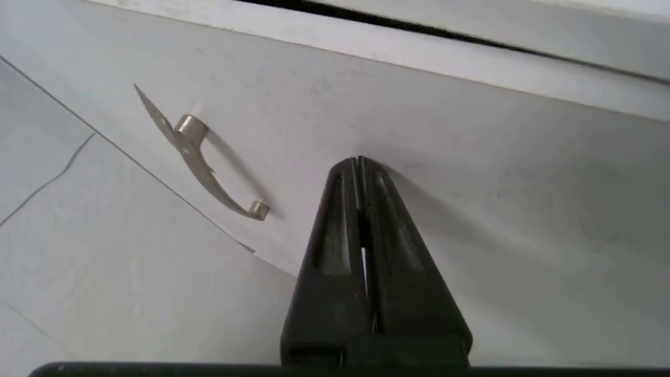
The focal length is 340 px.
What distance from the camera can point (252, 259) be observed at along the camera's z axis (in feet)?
3.229

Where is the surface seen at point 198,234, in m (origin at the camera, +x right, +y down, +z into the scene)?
(-0.409, 0.143, 1.039)

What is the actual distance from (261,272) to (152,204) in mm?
441

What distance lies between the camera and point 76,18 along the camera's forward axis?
178 mm

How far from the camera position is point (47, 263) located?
1.075 metres

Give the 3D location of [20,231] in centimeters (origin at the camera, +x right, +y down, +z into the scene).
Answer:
(-104.1, 15.1, 113.8)

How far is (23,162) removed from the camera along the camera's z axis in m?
1.258

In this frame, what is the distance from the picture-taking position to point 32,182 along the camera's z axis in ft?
3.985

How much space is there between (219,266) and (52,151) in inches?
32.92

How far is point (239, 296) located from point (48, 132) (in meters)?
1.027

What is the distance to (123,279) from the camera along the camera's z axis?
40.00 inches

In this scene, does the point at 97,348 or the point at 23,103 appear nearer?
the point at 97,348

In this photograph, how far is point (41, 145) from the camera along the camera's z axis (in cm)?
128.2

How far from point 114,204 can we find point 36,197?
0.318 m

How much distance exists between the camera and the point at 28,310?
3.344 ft

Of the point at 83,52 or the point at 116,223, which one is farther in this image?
the point at 116,223

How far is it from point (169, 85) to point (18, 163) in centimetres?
151.7

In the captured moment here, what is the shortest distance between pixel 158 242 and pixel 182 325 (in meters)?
0.264

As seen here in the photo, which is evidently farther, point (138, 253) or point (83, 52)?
point (138, 253)

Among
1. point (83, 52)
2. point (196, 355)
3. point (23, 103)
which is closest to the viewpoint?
point (83, 52)

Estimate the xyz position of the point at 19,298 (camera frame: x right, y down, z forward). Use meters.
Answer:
(-0.952, 0.341, 1.038)

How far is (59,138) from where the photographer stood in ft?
4.198

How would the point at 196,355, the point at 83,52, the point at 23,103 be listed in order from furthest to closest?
the point at 23,103 → the point at 196,355 → the point at 83,52
